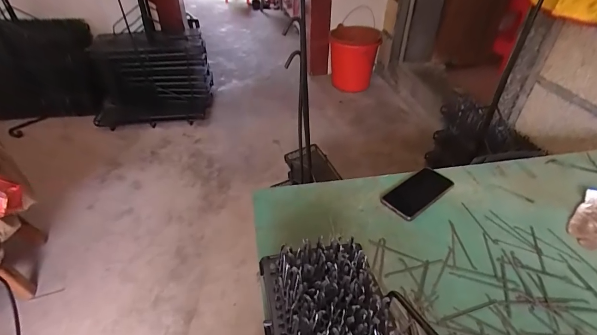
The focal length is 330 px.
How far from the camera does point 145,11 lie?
216.9 centimetres

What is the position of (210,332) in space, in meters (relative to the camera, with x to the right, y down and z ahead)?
(-0.286, 0.536, 1.080)

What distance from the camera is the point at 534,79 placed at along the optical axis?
4.221ft

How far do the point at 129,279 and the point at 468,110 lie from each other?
156.2 cm

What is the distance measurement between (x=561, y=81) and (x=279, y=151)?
1.226m

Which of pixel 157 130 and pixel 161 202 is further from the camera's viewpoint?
pixel 157 130

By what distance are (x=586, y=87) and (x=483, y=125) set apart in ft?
1.127

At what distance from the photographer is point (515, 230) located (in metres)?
0.631

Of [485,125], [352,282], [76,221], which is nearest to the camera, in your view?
[352,282]

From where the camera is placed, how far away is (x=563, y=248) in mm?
591

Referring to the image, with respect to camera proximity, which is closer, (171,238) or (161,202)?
(171,238)

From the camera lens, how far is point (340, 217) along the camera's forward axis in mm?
630

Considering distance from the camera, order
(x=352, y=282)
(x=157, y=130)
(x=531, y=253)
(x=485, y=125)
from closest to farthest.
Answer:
(x=352, y=282) < (x=531, y=253) < (x=485, y=125) < (x=157, y=130)

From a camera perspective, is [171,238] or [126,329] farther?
[171,238]

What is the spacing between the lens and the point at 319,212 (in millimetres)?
647

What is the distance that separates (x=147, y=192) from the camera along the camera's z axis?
5.449ft

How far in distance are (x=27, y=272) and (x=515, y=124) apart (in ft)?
6.673

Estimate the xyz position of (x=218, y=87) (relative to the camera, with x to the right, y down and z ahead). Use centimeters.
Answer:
(-65.4, -65.9, 277.8)

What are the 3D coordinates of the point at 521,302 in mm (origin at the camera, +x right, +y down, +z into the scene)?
(346, 210, 506)

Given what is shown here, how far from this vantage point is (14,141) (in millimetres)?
2100

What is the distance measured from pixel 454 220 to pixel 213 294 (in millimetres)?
897

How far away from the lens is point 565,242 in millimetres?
601

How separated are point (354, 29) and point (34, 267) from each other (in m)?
2.253
